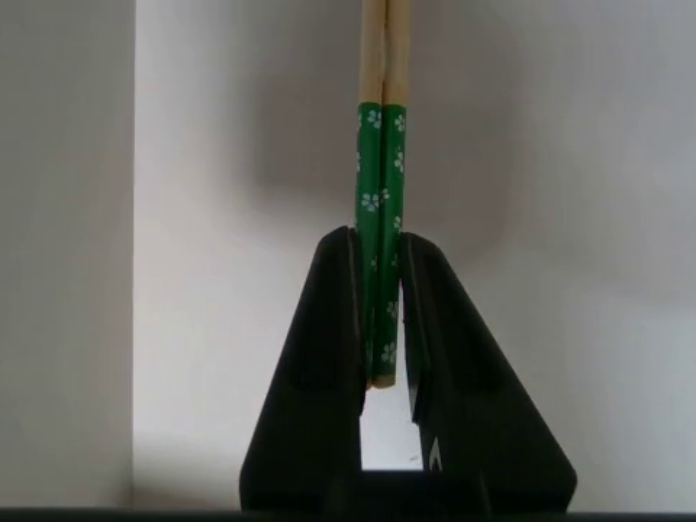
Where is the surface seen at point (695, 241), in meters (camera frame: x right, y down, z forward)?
(0.110, -0.006, 0.150)

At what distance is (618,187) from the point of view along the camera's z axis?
15.1cm

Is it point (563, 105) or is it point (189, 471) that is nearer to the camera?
point (563, 105)

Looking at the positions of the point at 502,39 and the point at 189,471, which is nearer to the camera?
the point at 502,39

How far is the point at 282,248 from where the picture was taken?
0.574 feet

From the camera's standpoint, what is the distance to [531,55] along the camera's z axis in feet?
0.481

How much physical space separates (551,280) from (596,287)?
0.015m

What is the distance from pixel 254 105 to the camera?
16.1cm

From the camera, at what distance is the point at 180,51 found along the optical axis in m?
0.159

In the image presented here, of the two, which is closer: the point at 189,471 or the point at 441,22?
the point at 441,22

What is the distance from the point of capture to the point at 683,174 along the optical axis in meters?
0.146

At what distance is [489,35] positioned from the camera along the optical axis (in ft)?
0.483

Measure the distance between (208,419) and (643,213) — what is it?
0.181 metres

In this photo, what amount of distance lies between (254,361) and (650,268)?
5.71 inches

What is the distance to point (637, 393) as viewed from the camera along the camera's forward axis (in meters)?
0.167

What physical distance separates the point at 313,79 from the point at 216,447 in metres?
0.155

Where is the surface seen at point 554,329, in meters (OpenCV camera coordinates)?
(0.072, 0.024, 0.166)

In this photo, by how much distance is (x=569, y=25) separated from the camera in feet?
0.469

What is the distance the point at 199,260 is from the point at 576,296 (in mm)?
136

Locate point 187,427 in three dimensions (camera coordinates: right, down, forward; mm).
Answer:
(-69, 72, 203)

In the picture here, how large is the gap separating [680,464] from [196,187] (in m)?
0.201
